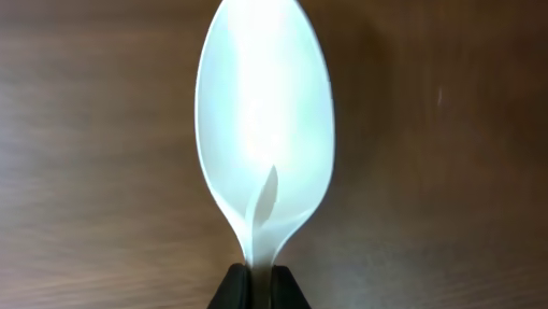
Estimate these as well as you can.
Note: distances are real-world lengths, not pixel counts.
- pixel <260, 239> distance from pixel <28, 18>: 9.3 cm
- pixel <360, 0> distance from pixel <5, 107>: 11.4 cm
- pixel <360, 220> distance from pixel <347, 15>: 6.7 cm
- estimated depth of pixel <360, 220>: 11.9 cm
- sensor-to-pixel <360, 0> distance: 10.9 cm
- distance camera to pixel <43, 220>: 10.7 cm
